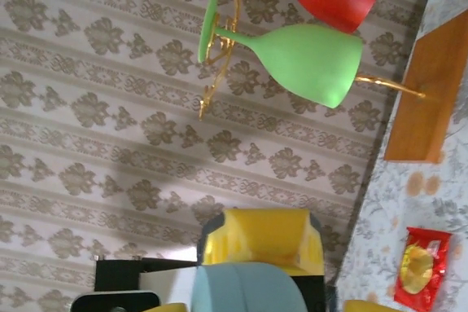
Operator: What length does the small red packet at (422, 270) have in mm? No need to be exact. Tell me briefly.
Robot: 103 millimeters end to end.
